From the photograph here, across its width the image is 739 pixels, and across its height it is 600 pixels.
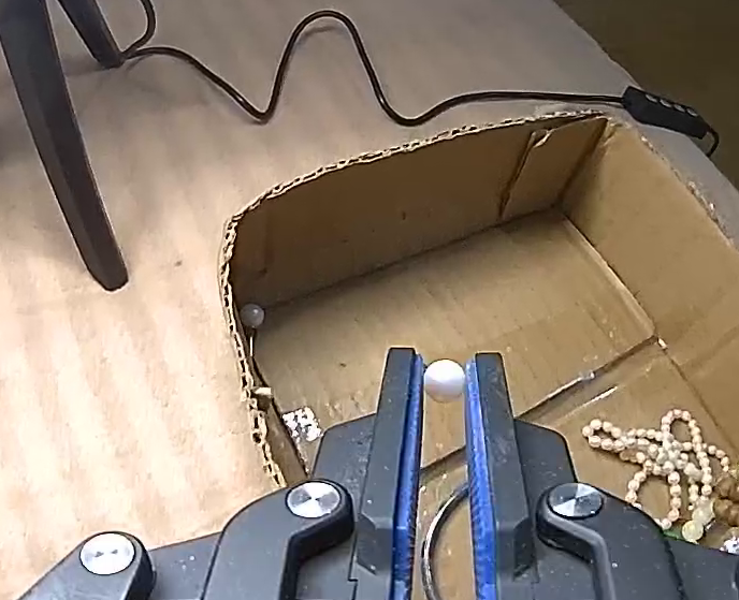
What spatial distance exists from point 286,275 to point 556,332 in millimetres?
110

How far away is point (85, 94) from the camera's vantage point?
305 millimetres

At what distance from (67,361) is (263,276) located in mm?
86

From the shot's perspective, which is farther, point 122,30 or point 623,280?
point 122,30

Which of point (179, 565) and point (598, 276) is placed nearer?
point (179, 565)

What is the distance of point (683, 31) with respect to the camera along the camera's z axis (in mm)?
1041

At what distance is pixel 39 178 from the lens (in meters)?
0.275

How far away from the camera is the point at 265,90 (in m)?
0.322

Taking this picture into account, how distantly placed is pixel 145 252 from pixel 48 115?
74mm

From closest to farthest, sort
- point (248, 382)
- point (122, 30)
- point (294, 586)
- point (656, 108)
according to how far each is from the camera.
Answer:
1. point (294, 586)
2. point (248, 382)
3. point (122, 30)
4. point (656, 108)

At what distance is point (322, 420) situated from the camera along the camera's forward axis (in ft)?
0.752

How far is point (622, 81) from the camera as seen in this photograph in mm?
380

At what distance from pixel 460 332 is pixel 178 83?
0.191 metres

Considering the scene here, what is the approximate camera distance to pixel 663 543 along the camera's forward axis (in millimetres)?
73

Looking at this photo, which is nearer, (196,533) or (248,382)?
(248,382)

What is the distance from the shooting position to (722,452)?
24.4 centimetres

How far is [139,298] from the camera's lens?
25.5cm

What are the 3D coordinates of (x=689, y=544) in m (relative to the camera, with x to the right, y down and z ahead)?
(0.040, 0.034, 0.076)

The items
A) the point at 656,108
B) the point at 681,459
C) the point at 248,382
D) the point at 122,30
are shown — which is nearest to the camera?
the point at 248,382

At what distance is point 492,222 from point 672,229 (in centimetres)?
7.8

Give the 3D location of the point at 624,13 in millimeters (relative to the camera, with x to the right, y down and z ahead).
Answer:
(454, -507, 1042)

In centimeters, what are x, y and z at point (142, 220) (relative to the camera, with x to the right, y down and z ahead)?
(-9.9, -3.2, 27.4)

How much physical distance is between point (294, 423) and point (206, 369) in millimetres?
42
